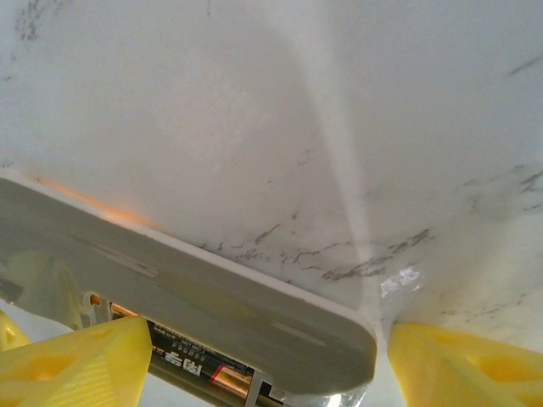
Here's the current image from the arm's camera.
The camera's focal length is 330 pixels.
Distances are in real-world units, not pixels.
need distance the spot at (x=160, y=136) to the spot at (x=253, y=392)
Approximately 7.2 cm.
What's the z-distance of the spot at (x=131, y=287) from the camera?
Approximately 8.8 cm.
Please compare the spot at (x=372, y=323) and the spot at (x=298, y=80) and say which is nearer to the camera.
The spot at (x=298, y=80).
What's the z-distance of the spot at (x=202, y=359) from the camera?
Approximately 9.1 cm.
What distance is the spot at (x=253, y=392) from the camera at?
Approximately 8.8 cm.
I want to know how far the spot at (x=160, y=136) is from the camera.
Approximately 8.8 cm.
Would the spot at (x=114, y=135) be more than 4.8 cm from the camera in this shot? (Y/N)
Y.
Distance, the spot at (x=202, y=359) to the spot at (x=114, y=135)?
Approximately 6.7 cm.
